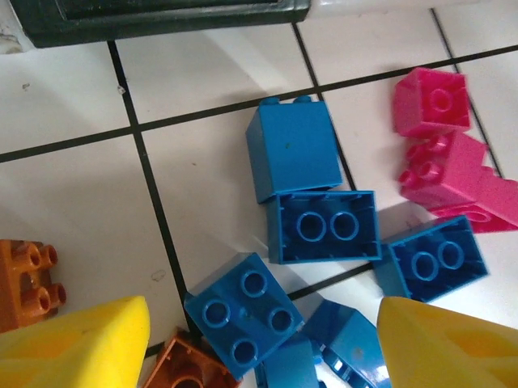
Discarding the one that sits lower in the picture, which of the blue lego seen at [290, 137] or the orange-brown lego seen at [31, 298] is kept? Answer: The blue lego
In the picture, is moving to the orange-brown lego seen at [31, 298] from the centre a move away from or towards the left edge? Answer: Towards
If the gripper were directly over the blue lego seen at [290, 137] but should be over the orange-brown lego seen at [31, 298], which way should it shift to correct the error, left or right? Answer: Left
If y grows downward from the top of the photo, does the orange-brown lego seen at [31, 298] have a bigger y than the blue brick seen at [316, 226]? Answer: Yes
